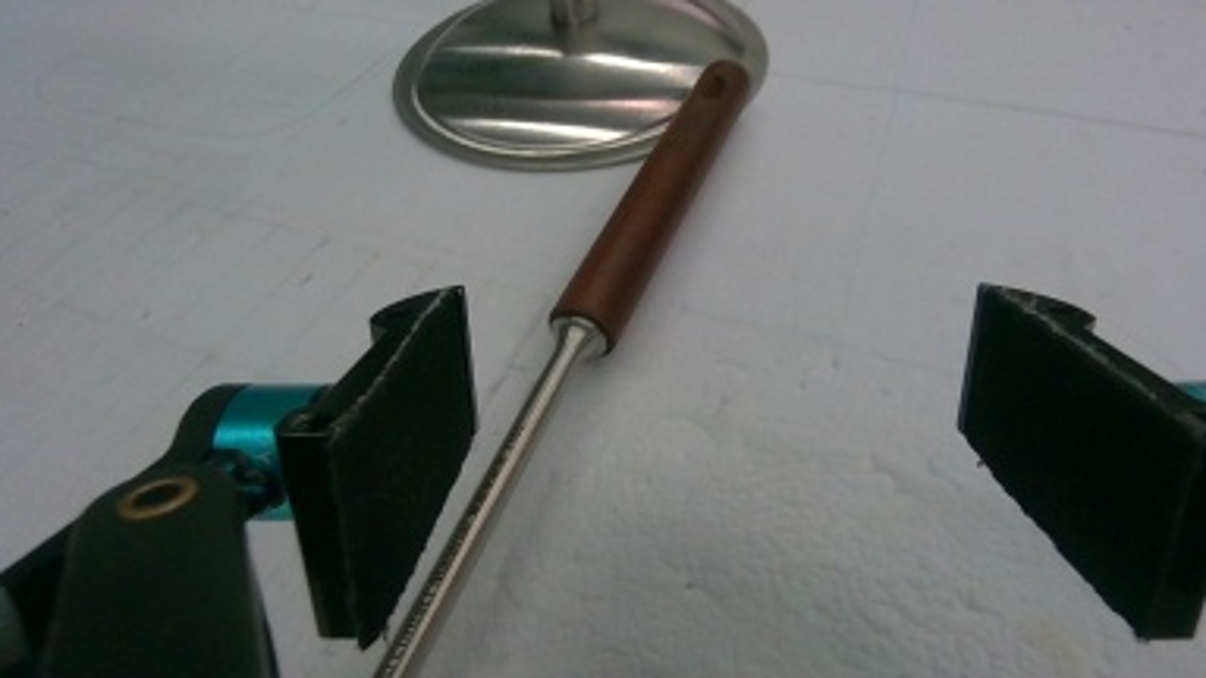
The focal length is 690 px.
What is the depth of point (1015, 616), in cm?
12.6
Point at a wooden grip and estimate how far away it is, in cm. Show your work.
Position in the image: (617, 268)
Opposite edges: (632, 184), (683, 215)
Size in pixels = √((683 − 632)² + (215 − 184)²) = 60 px
Real size ≈ 1.6 cm
Distance from the camera = focal length × real size ÷ size in pixels = 690 × 1.6 ÷ 60 = 18.4 cm
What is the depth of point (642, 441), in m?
0.16
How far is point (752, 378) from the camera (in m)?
0.17
